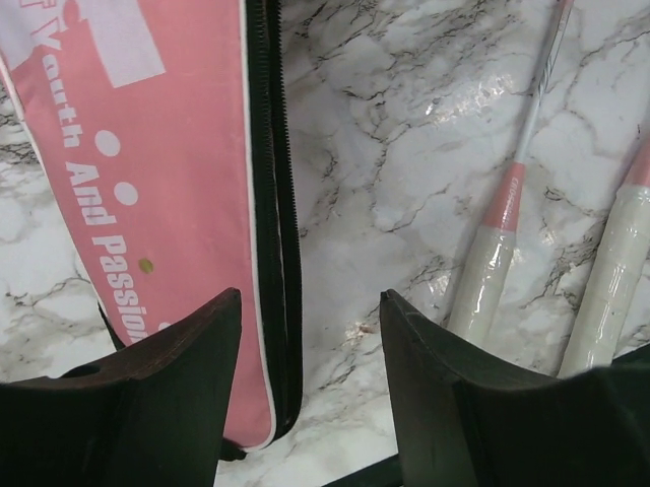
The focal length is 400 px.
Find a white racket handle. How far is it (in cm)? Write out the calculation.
Pixel: (483, 276)
Endpoints: (461, 278), (502, 291)
Apparent size = √((502 − 461)² + (291 − 278)²) = 43 px
Physical size ≈ 2.6 cm
Distance from the camera = focal length × physical size / apparent size = 400 × 2.6 / 43 = 24.2 cm
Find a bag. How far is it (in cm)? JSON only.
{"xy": [149, 100], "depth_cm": 16.6}
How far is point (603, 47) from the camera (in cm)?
26.1
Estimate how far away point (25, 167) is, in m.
0.273
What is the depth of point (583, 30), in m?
0.261
